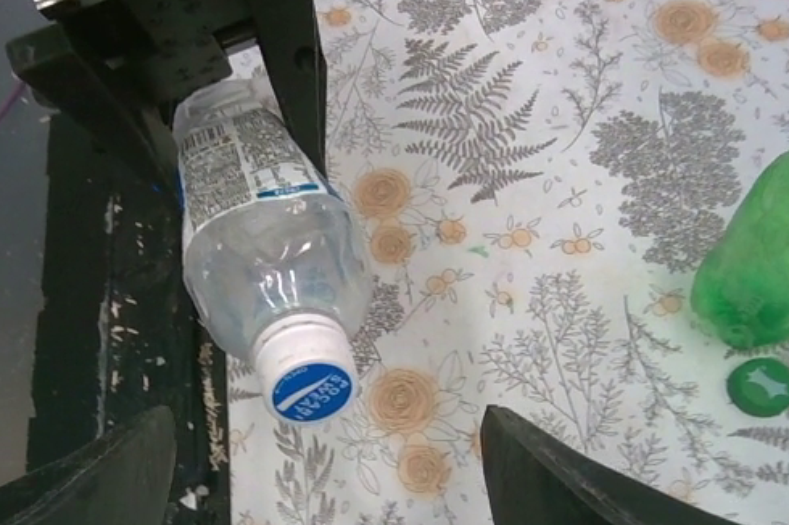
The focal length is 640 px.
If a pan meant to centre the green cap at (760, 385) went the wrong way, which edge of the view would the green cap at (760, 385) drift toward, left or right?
right
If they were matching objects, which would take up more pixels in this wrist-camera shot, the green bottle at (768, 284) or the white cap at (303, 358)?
the white cap
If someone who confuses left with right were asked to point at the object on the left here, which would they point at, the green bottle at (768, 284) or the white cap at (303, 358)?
the green bottle
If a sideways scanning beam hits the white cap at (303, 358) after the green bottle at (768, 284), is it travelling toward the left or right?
left
